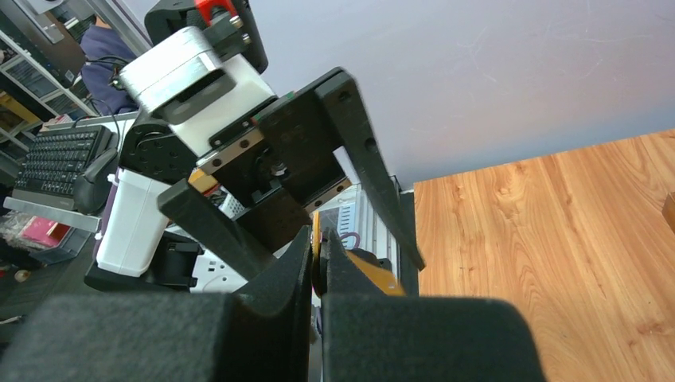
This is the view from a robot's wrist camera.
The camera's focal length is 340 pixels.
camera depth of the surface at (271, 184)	226 mm
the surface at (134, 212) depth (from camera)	329 mm
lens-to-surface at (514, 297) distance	501 mm
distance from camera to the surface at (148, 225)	347 mm
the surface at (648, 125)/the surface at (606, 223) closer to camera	the surface at (606, 223)
